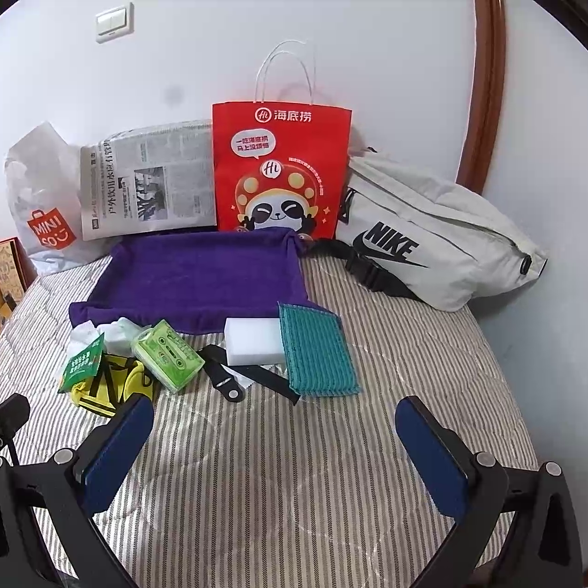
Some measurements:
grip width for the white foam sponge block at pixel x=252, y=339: 66 millimeters.
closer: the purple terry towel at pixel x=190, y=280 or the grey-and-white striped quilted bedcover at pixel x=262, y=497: The grey-and-white striped quilted bedcover.
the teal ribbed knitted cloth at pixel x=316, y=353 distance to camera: 323 millimeters.
